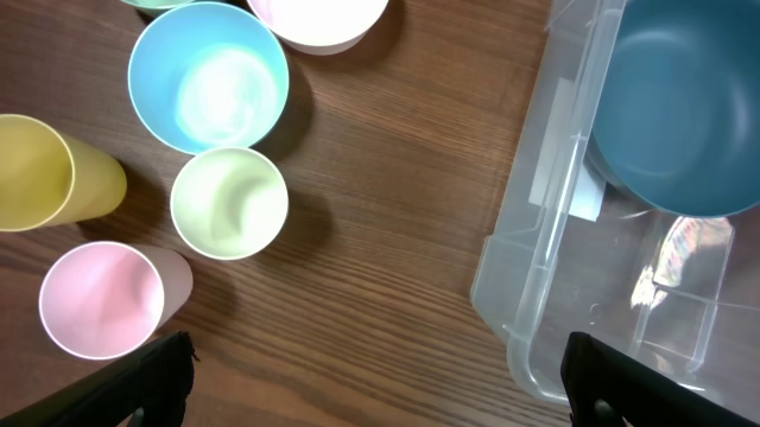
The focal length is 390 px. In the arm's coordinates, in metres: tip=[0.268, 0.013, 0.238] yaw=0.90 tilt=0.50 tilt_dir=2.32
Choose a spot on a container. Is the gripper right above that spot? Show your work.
Container: pixel (619, 271)
Where the gripper would land: (355, 261)
Error right in the picture ≈ 0.253 m
Error up in the picture ≈ -0.008 m
Picture right, in the arm's axes = (cos(yaw), sin(yaw)) = (cos(0.90), sin(0.90)) = (0.622, 0.783)
Picture up, in the arm's axes = (-sin(yaw), cos(yaw)) = (-0.783, 0.622)
Move = error right * picture right + error up * picture up = 0.253 * (0.622, 0.783) + (-0.008) * (-0.783, 0.622) = (0.164, 0.193) m
New position = tip + move = (0.268, 0.013) + (0.164, 0.193) = (0.432, 0.206) m
Distance to move = sqrt(0.164^2 + 0.193^2) = 0.253 m
Lined up (within 0.02 m)? 0.253 >= 0.02, so no
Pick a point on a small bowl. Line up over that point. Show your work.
Small bowl: pixel (209, 83)
Where the gripper would land: (355, 261)
Error right in the picture ≈ -0.130 m
Error up in the picture ≈ 0.156 m
Picture right, in the arm's axes = (cos(yaw), sin(yaw)) = (cos(0.90), sin(0.90)) = (0.622, 0.783)
Picture up, in the arm's axes = (-sin(yaw), cos(yaw)) = (-0.783, 0.622)
Move = error right * picture right + error up * picture up = -0.130 * (0.622, 0.783) + 0.156 * (-0.783, 0.622) = (-0.203, -0.005) m
New position = tip + move = (0.268, 0.013) + (-0.203, -0.005) = (0.065, 0.008) m
Distance to move = sqrt((-0.203)^2 + (-0.005)^2) = 0.203 m
Lined up before moving (within 0.02 m)? 0.203 >= 0.02, so no
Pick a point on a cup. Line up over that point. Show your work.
Cup: pixel (62, 178)
Where the gripper would land: (355, 261)
Error right in the picture ≈ -0.250 m
Error up in the picture ≈ 0.069 m
Picture right, in the arm's axes = (cos(yaw), sin(yaw)) = (cos(0.90), sin(0.90)) = (0.622, 0.783)
Picture up, in the arm's axes = (-sin(yaw), cos(yaw)) = (-0.783, 0.622)
Move = error right * picture right + error up * picture up = -0.250 * (0.622, 0.783) + 0.069 * (-0.783, 0.622) = (-0.210, -0.153) m
New position = tip + move = (0.268, 0.013) + (-0.210, -0.153) = (0.058, -0.140) m
Distance to move = sqrt((-0.210)^2 + (-0.153)^2) = 0.260 m
Lined up before moving (within 0.02 m)? 0.260 >= 0.02, so no
